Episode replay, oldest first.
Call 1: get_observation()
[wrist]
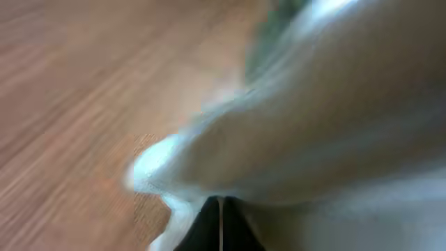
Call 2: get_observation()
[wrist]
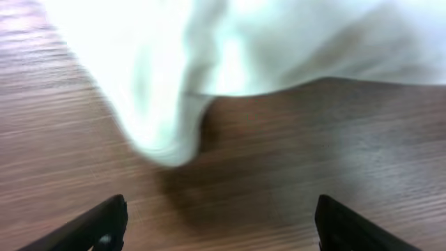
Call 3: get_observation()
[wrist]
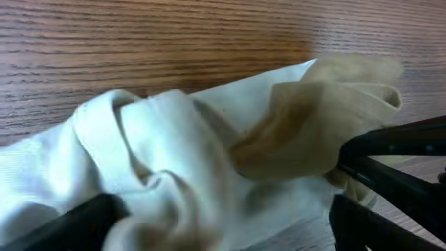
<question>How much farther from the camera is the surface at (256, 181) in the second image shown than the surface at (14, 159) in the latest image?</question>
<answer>1.7 inches</answer>
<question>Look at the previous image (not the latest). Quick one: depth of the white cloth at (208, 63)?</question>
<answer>4.2 inches</answer>
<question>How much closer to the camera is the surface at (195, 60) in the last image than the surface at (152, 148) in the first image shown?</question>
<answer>3.0 inches</answer>
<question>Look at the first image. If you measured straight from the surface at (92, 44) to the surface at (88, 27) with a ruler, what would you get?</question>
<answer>1.3 inches</answer>
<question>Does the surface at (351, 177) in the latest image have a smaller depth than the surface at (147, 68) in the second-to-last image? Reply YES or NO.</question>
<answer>NO</answer>
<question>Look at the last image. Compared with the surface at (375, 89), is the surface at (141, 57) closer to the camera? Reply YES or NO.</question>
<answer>YES</answer>
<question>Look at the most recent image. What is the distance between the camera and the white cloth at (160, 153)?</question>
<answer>4.1 inches</answer>
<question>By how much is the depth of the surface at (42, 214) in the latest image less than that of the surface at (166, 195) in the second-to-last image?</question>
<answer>1.3 inches</answer>
